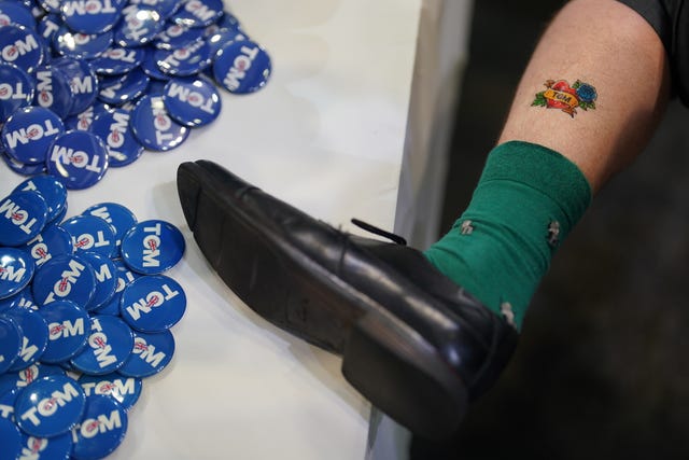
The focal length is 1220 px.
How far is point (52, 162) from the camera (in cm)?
103.9
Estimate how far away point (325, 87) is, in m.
1.106
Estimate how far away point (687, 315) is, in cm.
133.9
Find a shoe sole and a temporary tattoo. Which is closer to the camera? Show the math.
Shoe sole: pixel (324, 312), depth ≈ 88.5 cm
Temporary tattoo: pixel (566, 96), depth ≈ 100.9 cm
Compare the depths: 88.5 < 100.9
Closer to the camera: shoe sole
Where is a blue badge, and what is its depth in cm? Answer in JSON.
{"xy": [50, 406], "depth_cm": 91.6}
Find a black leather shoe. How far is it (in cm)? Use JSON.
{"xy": [351, 300], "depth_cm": 86.5}
